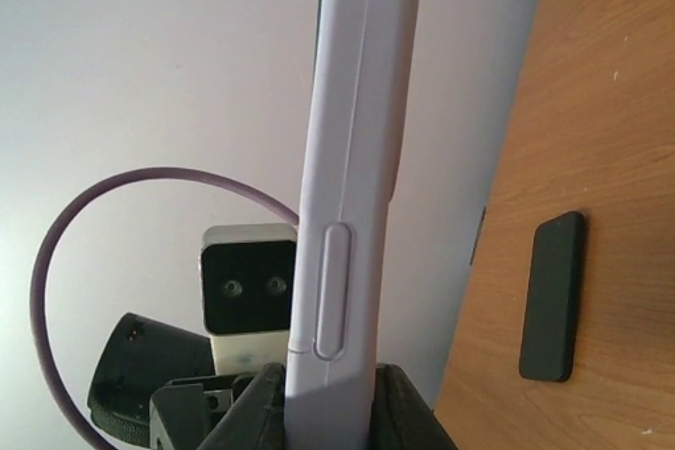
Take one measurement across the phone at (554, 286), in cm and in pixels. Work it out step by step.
Physical size ≈ 14.3 cm
Edge pixels: (544, 379), (562, 215)
Size in the image = √((562 - 544)² + (379 - 215)²) = 165 px
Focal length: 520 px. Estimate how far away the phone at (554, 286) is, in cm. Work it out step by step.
Distance from the camera = focal length · physical size / size in the image = 520 · 14.3 / 165 = 45.1 cm
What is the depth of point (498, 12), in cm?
77.7
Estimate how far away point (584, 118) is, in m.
0.50
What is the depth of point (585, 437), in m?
0.37
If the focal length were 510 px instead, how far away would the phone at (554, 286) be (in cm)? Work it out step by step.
Distance from the camera = focal length · physical size / size in the image = 510 · 14.3 / 165 = 44.2 cm
